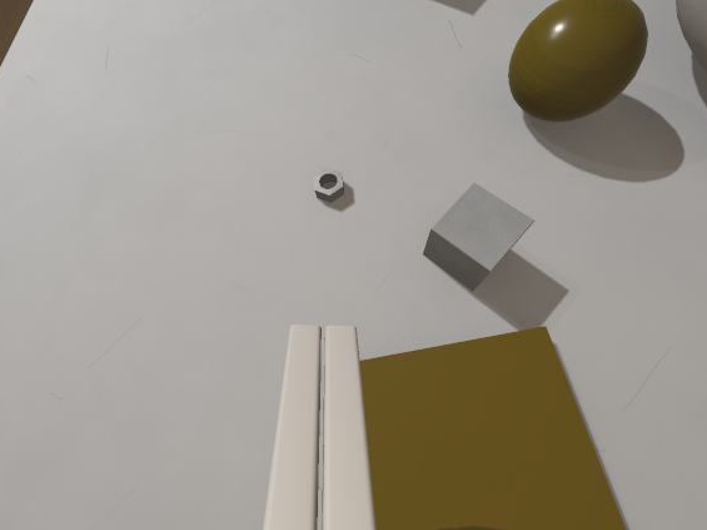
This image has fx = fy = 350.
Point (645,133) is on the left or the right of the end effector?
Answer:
Right
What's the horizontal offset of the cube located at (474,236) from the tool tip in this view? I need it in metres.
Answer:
Right: 0.065 metres
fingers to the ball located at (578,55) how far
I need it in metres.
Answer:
0.173 metres
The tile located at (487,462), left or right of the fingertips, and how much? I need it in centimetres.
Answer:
Right: 6.6 centimetres
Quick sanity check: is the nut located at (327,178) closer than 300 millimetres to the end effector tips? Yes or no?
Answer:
Yes
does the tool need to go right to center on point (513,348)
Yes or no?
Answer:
Yes
